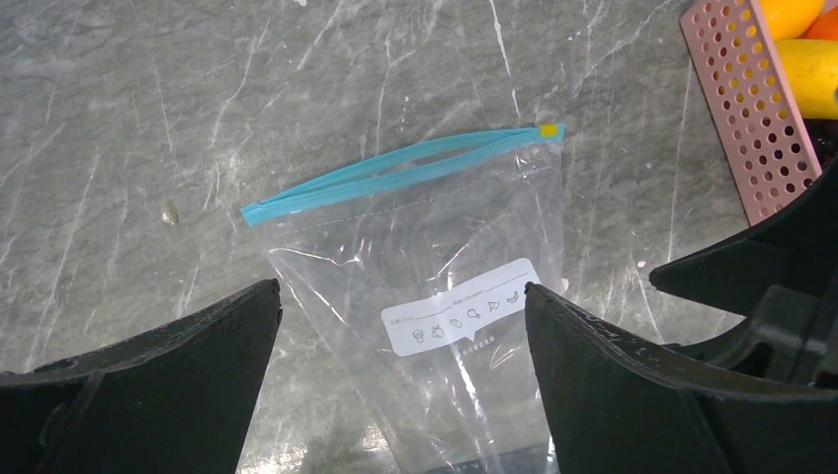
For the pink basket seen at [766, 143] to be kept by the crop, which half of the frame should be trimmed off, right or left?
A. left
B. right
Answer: A
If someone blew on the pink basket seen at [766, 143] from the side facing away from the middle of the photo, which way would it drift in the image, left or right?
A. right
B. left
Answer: B
